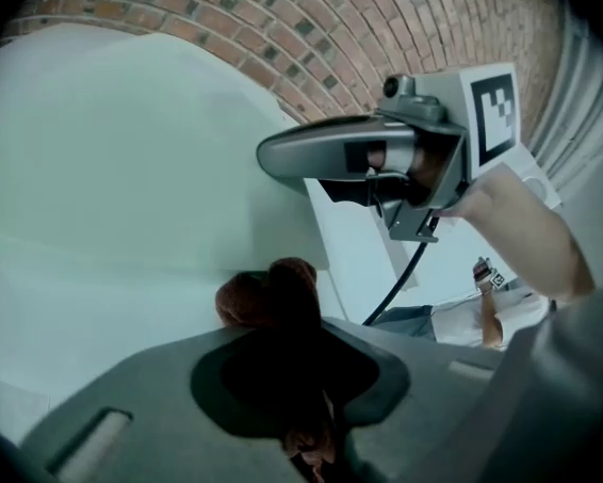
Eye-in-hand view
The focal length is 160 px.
What's the distance to pixel (x=396, y=175) from the camera position?
Somewhere near 98 millimetres.
What's the distance to pixel (x=235, y=148) from the camera position?
Somewhere near 100 millimetres.
What's the distance to pixel (x=324, y=114) from the camera position?
Somewhere near 490 millimetres.
What's the distance to pixel (x=224, y=156) from the camera position?
Somewhere near 90 millimetres.
What's the distance to pixel (x=157, y=286) from the camera position?
Somewhere near 81 millimetres.
What's the distance to pixel (x=370, y=269) from the camera position?
Somewhere near 374 millimetres.
